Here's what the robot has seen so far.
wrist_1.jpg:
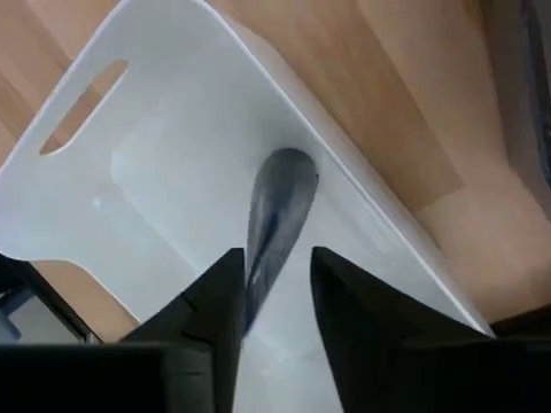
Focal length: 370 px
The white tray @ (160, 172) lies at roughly 8.4 inches from the camera.
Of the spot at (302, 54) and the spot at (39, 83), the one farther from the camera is the spot at (39, 83).
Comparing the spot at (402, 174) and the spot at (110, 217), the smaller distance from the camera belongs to the spot at (402, 174).
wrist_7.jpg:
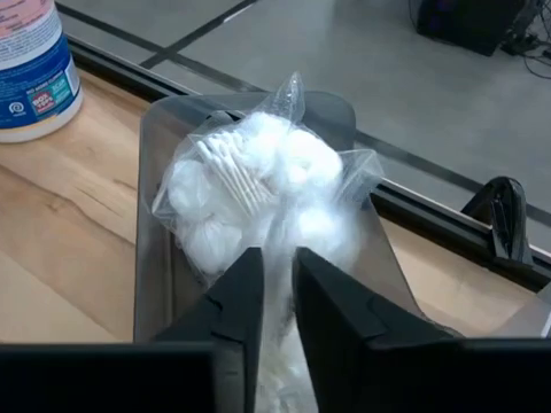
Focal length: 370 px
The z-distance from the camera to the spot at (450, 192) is 61.3 inches.
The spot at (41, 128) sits 11.9 inches from the camera.
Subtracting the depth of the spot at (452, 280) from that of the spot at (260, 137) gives -1.5 inches.
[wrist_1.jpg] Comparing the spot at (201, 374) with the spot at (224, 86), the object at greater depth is the spot at (224, 86).
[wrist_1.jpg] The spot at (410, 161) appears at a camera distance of 7.3 inches.
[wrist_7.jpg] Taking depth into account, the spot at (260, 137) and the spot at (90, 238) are 5.6 inches apart.
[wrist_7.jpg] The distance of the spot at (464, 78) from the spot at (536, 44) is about 27.4 inches.
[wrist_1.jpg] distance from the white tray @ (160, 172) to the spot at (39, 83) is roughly 3.5 inches
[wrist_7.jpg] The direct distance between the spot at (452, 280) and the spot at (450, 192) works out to 55.5 inches.
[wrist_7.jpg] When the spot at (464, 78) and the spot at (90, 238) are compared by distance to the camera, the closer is the spot at (90, 238).
